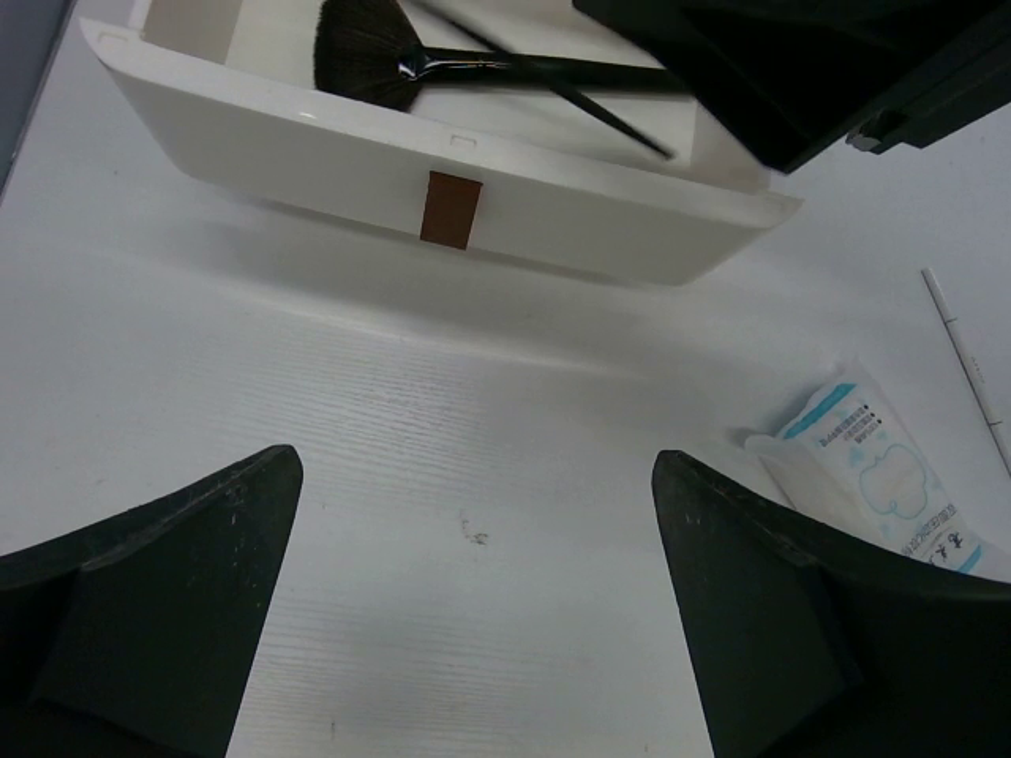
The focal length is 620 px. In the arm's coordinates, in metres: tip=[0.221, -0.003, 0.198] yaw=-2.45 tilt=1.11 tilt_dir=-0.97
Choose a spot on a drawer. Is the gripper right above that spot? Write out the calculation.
Drawer: at (318, 142)
Going straight down, the gripper lands at: (425, 494)
Offset right in the image ≈ -0.053 m
Offset up in the image ≈ 0.121 m
Image right, in the arm's axes = (cos(yaw), sin(yaw)) = (cos(-2.45), sin(-2.45)) = (-0.770, -0.638)
Image up, in the arm's axes = (-sin(yaw), cos(yaw)) = (0.638, -0.770)
Move = offset right * image right + offset up * image up = -0.053 * (-0.770, -0.638) + 0.121 * (0.638, -0.770) = (0.118, -0.059) m
Goal = tip + move = (0.221, -0.003) + (0.118, -0.059) = (0.339, -0.062) m
Length of the move = sqrt(0.118^2 + (-0.059)^2) = 0.132 m
Lined up (within 0.02 m)? 0.132 >= 0.02, so no
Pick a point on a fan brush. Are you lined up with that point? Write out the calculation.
Fan brush: at (367, 65)
Going straight down, the gripper lands at: (425, 494)
Offset right in the image ≈ -0.040 m
Offset up in the image ≈ 0.186 m
Image right, in the arm's axes = (cos(yaw), sin(yaw)) = (cos(-2.45), sin(-2.45)) = (-0.770, -0.638)
Image up, in the arm's axes = (-sin(yaw), cos(yaw)) = (0.638, -0.770)
Move = offset right * image right + offset up * image up = -0.040 * (-0.770, -0.638) + 0.186 * (0.638, -0.770) = (0.149, -0.118) m
Goal = tip + move = (0.221, -0.003) + (0.149, -0.118) = (0.370, -0.121) m
Length of the move = sqrt(0.149^2 + (-0.118)^2) = 0.190 m
Lined up (within 0.02 m)? 0.190 >= 0.02, so no
